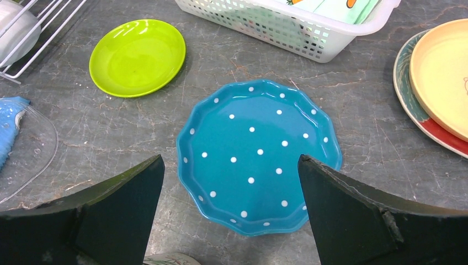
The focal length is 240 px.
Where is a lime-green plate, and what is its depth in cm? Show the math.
Location: (137, 59)
Opposite edges: (92, 77), (183, 38)
Apparent size = √((183 − 92)² + (77 − 38)²) = 99 px
Real size ≈ 15.0 cm
Distance from the camera = focal length × real size ÷ apparent size = 240 × 15.0 ÷ 99 = 36.4 cm
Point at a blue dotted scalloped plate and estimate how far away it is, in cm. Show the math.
Location: (257, 124)
Opposite edges: (214, 221), (296, 90)
Apparent size = √((296 − 214)² + (221 − 90)²) = 155 px
Real size ≈ 19.4 cm
Distance from the camera = focal length × real size ÷ apparent size = 240 × 19.4 ÷ 155 = 30.0 cm
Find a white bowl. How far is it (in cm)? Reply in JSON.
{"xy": [23, 24], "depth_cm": 35.9}
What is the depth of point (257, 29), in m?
0.349
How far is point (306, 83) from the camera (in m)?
0.348
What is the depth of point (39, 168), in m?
0.320
